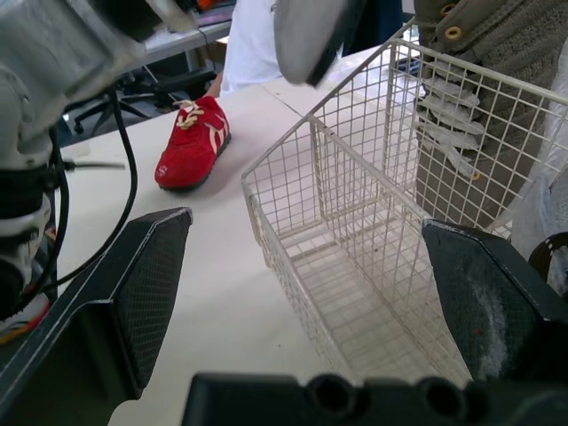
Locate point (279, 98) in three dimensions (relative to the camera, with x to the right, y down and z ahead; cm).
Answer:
(-0.5, -18.8, 59.3)

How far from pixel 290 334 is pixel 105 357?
0.717 feet

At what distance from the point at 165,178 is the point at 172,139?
63 millimetres

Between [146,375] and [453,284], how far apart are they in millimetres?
72

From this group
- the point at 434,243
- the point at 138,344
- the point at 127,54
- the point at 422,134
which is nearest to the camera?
the point at 138,344

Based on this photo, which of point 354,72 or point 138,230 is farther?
point 354,72

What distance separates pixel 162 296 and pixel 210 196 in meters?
0.348

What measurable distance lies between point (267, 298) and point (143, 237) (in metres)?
0.233

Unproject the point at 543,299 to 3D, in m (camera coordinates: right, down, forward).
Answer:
(0.047, 0.016, 0.061)

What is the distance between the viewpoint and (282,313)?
0.281m

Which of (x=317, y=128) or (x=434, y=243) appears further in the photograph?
(x=317, y=128)

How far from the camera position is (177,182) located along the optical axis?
1.427 ft

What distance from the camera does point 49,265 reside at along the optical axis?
275mm

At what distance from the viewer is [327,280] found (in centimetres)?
30.5

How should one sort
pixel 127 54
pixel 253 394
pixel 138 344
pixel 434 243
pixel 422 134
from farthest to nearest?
pixel 422 134
pixel 127 54
pixel 434 243
pixel 138 344
pixel 253 394

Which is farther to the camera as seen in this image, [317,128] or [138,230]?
[317,128]

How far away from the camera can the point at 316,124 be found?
0.270m

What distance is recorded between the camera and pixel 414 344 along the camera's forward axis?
24.7cm

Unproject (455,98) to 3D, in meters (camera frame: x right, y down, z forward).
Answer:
(0.105, -0.067, 0.209)

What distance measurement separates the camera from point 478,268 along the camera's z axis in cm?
7.4

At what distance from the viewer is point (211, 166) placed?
1.504 ft

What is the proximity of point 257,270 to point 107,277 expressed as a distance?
0.854 feet

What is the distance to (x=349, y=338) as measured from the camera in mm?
260
